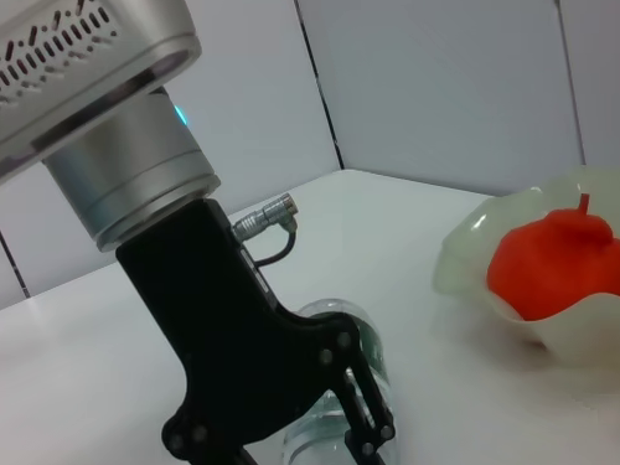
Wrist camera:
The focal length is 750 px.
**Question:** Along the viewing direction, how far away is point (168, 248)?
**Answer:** 0.276 meters

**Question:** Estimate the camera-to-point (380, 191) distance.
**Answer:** 0.831 meters

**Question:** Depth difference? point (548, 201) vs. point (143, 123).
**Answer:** 0.255 meters

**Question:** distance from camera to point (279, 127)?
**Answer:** 0.921 meters

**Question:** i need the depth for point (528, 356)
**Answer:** 0.442 meters

